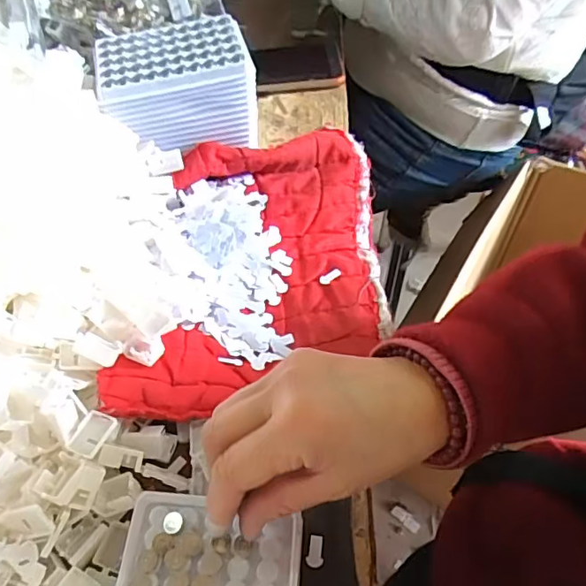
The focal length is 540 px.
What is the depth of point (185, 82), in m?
0.434
